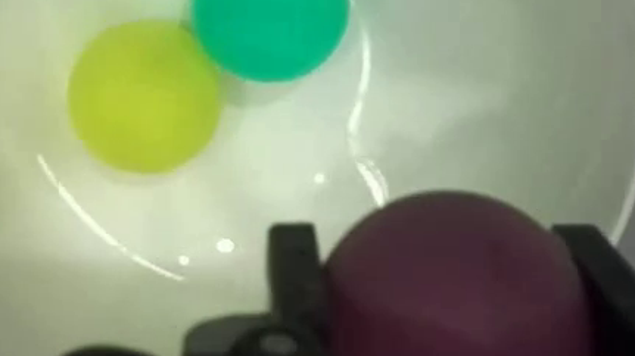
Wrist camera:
Operator: Thinking about the purple ball seen at (455, 342), would the green ball seen at (271, 5) need to go farther away from the camera or closer to the camera to end up in the same spot?
Robot: closer
Operator: Is the width of the yellow ball seen at (145, 96) shorter than 7.4 cm?
Robot: yes
Operator: To reach the yellow ball seen at (145, 96) in this image, which way should the purple ball seen at (455, 342) go vertically?
Robot: up
Operator: quick one: does the white bowl seen at (489, 49) move right or left to get to the yellow ball seen at (145, 96)?
Robot: left
